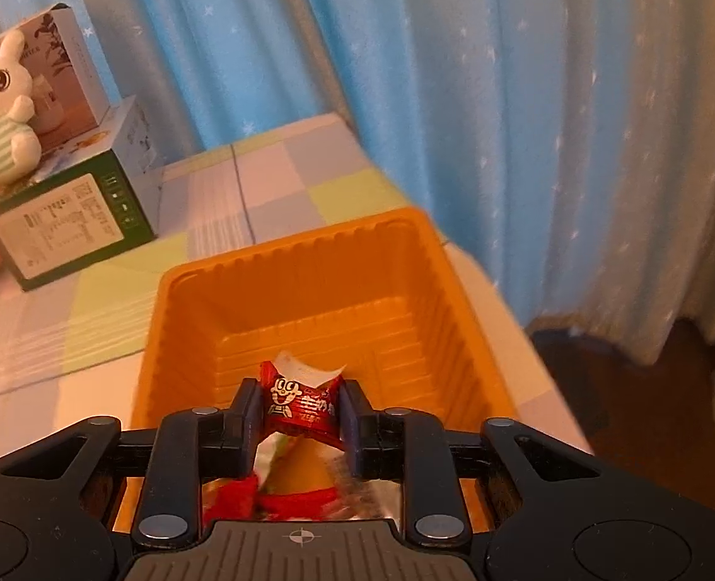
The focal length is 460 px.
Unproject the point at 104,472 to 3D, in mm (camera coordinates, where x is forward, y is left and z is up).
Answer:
(70, 43, -33)

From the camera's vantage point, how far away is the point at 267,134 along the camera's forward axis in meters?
0.687

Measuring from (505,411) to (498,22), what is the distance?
639mm

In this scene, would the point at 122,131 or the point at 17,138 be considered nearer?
the point at 17,138

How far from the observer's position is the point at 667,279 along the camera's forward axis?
91.2 centimetres

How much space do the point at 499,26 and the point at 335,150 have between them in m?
0.343

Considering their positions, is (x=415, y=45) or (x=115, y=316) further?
(x=415, y=45)

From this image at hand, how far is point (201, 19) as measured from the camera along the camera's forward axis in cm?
65.7

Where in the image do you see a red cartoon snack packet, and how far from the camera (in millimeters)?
[298, 400], 132 millimeters

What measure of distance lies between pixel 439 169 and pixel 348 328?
57.8cm

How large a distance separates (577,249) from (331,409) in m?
1.016

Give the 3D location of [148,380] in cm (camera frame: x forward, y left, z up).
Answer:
(27.7, 13.2, -5.8)

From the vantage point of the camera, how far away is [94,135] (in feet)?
1.640

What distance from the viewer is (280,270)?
0.361m

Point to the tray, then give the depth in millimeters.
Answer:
(434, 284), 308 millimeters

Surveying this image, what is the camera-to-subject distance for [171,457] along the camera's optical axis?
7.3cm

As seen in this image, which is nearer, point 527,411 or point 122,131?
point 527,411

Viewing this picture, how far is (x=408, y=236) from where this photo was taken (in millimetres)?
353

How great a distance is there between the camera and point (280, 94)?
2.468 feet
